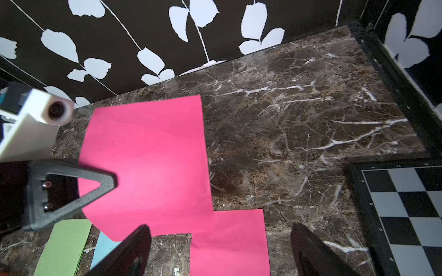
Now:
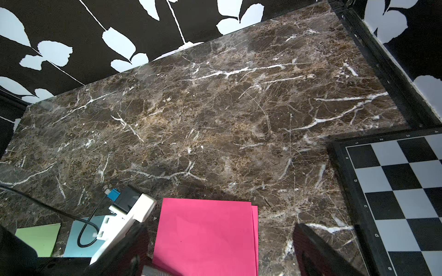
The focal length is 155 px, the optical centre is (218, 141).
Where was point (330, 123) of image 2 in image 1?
[347, 145]
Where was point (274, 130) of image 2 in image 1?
[291, 148]
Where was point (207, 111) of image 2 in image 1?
[228, 126]
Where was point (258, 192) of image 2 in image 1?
[274, 206]
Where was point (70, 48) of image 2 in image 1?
[110, 64]
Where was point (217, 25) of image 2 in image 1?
[239, 46]
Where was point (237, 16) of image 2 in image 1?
[258, 39]
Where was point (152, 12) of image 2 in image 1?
[182, 35]
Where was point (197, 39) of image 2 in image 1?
[220, 58]
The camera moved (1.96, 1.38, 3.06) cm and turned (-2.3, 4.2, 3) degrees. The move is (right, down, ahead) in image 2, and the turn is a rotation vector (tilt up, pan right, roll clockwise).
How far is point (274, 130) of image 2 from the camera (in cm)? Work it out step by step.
Match in image 1: (291, 148)
Lens distortion: small
Without the rotation = (291, 148) rotated by (2.3, -4.2, -3) degrees = (278, 138)
Parallax in y = 138 − 130 = 8 px, too small to triangulate
Depth ≈ 31.4 cm
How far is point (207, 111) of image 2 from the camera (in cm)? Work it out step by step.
Match in image 1: (228, 126)
Lens distortion: small
Without the rotation = (228, 126) rotated by (2.3, -4.2, -3) degrees = (216, 120)
Parallax in x = 216 − 207 = 9 px, too small to triangulate
Depth ≈ 37.5 cm
